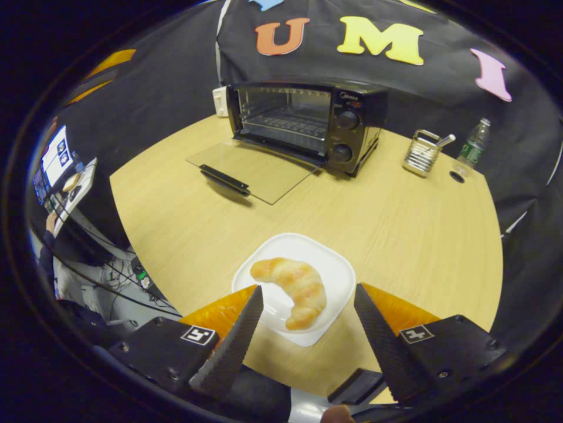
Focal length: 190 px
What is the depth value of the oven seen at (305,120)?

47.6 centimeters.

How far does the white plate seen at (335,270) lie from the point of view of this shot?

24.2 centimeters.

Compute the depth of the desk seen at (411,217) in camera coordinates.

28.9 centimeters.

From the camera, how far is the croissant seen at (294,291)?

20.8 centimeters.

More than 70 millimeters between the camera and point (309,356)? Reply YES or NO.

YES.

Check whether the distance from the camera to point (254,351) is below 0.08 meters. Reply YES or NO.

NO.

